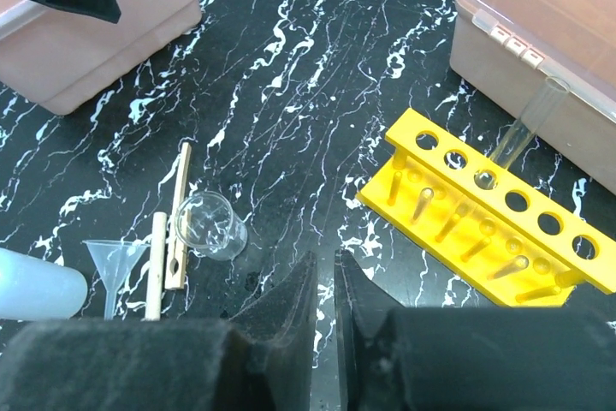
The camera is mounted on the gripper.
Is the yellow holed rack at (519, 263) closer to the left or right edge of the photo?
right
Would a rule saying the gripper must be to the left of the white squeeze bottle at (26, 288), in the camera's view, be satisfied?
no
